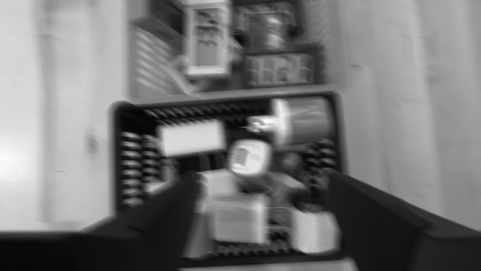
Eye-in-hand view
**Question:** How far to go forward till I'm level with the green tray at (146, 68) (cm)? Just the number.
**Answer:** 9

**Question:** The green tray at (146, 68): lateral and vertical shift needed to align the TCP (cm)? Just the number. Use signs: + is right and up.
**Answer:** (-8, 4)

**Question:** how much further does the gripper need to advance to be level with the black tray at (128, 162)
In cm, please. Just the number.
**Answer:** 6

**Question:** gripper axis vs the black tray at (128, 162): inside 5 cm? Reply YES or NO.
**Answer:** NO.

